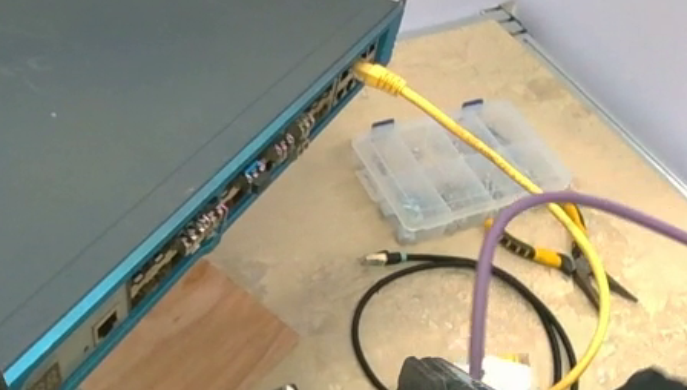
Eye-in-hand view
Report the depth value at the surface at (514, 335). Tell me briefly.
Answer: Estimated at 64.3 centimeters.
Is the surface at (428, 353) nearer to the point the photo was taken from than the surface at (181, 115)?
Answer: no
Which of the surface at (206, 77) and the surface at (186, 338) is at the front, depth-wise? Tell me briefly.
Answer: The nearer one is the surface at (206, 77).
